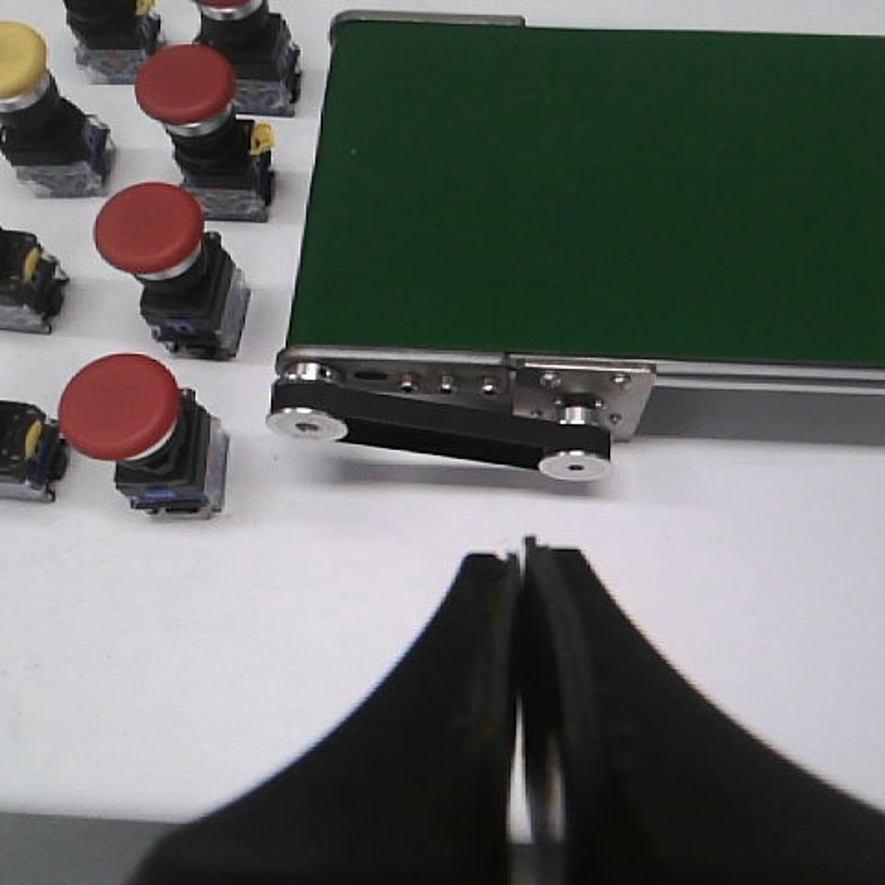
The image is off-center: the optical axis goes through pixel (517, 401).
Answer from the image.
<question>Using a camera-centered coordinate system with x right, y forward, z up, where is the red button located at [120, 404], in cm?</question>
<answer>(-13.0, 29.8, -0.1)</answer>
